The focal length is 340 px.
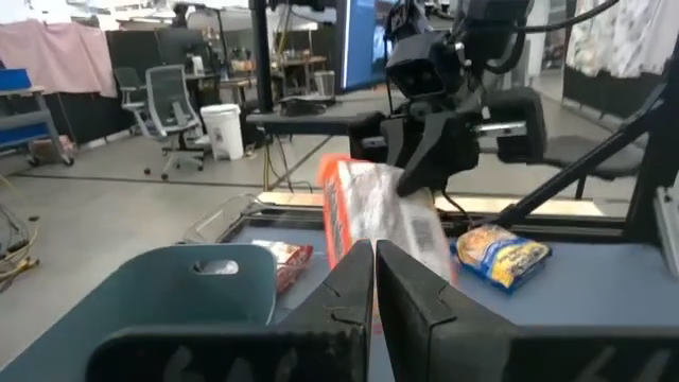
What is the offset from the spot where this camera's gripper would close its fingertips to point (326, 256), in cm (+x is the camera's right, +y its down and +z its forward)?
(-3.8, 8.8, 48.4)

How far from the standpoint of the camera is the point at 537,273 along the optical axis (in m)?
0.512

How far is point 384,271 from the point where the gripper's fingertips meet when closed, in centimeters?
2.3

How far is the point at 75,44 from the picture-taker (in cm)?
439.2

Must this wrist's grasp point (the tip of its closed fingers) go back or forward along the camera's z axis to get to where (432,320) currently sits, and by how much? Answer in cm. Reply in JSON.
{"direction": "back", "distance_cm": 5.0}

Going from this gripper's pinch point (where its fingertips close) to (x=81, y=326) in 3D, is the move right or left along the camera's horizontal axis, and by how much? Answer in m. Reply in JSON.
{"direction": "left", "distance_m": 0.267}

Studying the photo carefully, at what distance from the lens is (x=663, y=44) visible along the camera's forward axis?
369.0cm

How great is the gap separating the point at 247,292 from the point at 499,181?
2.873 meters

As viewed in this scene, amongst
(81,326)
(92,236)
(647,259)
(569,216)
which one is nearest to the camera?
(81,326)

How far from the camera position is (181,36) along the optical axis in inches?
149.89

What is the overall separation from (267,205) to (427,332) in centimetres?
73.5

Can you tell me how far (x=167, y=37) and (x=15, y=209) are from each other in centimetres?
219.3

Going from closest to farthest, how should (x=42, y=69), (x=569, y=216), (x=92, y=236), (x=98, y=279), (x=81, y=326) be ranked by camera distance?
(x=81, y=326), (x=569, y=216), (x=98, y=279), (x=92, y=236), (x=42, y=69)

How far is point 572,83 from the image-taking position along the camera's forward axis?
16.534ft

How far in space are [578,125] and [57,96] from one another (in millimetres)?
6402

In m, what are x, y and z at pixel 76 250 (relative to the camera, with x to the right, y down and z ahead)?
(-1.824, 0.390, 2.333)

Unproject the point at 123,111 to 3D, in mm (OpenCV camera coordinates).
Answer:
(-3289, -1234, 5114)

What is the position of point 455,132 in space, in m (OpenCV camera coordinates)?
(0.092, -0.051, 0.280)

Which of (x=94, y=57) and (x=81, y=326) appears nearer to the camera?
(x=81, y=326)

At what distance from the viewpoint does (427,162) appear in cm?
27.9

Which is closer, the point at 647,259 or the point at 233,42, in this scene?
the point at 647,259

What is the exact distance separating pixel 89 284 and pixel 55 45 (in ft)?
12.646

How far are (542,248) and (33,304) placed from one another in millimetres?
2438

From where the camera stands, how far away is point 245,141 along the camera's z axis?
13.449 feet

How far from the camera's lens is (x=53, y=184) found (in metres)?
3.637

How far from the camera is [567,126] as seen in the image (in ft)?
13.344

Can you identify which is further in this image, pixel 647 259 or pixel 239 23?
pixel 239 23
